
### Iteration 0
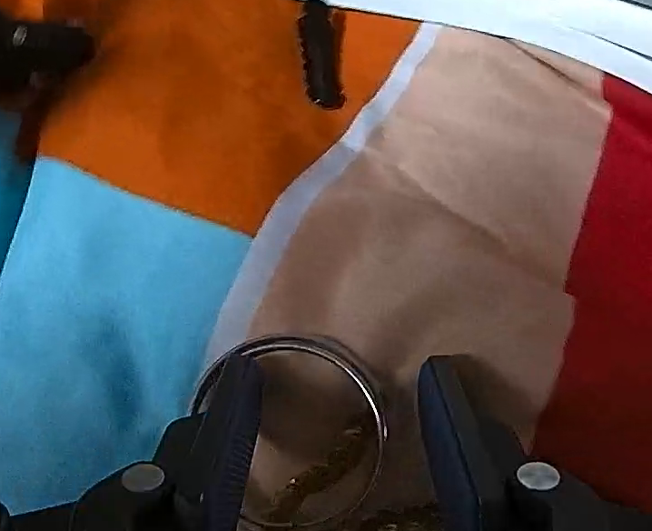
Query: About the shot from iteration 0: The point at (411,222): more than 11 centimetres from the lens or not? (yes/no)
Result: Yes

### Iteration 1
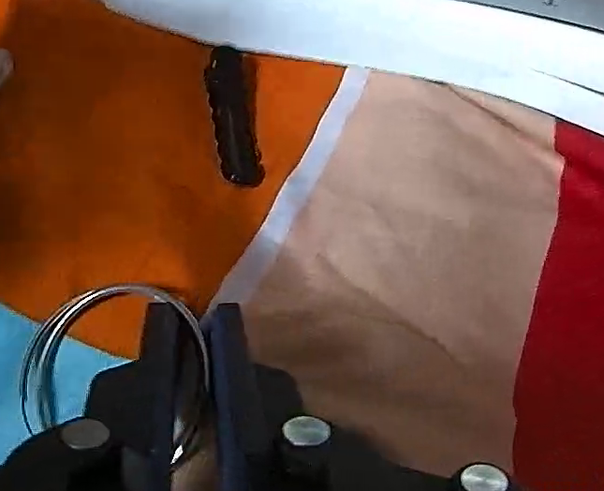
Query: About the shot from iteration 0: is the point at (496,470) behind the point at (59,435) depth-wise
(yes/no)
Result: No
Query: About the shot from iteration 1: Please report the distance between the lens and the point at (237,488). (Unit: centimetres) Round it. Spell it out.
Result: Eight centimetres

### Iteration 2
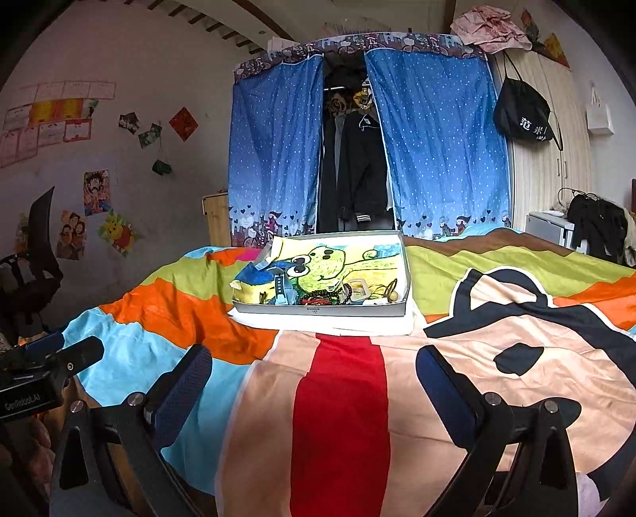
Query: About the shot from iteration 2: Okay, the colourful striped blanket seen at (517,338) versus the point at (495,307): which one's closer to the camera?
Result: The colourful striped blanket seen at (517,338)
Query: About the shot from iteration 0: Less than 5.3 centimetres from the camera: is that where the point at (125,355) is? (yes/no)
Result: No
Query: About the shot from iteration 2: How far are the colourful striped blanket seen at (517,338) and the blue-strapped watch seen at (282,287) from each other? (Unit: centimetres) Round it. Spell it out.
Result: Forty-five centimetres
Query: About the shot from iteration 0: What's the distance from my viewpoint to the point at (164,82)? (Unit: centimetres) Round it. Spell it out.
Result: Eighteen centimetres
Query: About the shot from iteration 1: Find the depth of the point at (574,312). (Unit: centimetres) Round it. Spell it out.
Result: Fifteen centimetres
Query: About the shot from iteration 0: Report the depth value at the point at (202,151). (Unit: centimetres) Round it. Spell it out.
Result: Sixteen centimetres
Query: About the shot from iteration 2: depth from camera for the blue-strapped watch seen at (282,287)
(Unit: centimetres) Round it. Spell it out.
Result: Forty-six centimetres
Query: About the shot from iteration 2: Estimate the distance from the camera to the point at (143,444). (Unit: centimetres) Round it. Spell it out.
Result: Four centimetres
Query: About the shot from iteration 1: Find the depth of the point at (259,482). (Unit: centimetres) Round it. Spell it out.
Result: Eight centimetres
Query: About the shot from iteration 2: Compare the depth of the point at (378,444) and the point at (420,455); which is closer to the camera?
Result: The point at (420,455)
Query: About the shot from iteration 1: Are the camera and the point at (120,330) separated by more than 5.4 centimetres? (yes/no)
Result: Yes
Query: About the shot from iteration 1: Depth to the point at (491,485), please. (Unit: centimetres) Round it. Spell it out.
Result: Eight centimetres
